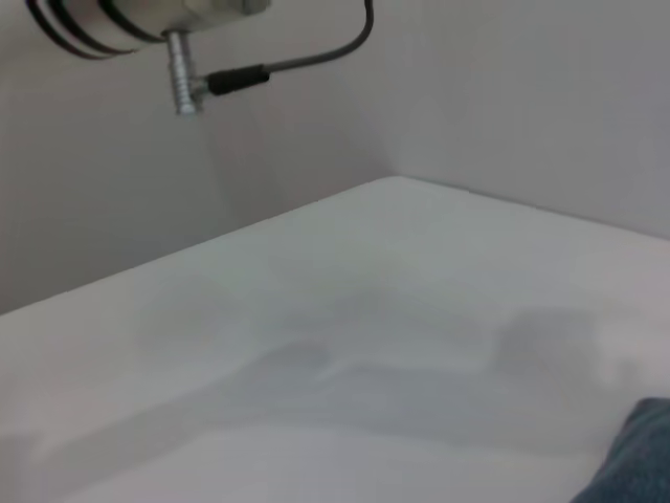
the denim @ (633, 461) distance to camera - 275 millimetres
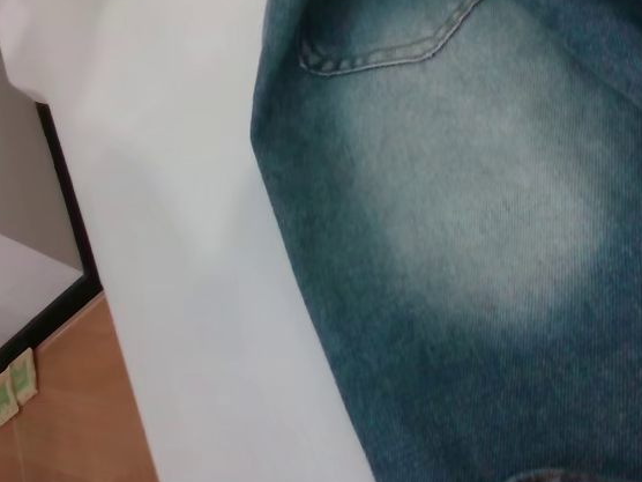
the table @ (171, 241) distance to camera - 327 millimetres
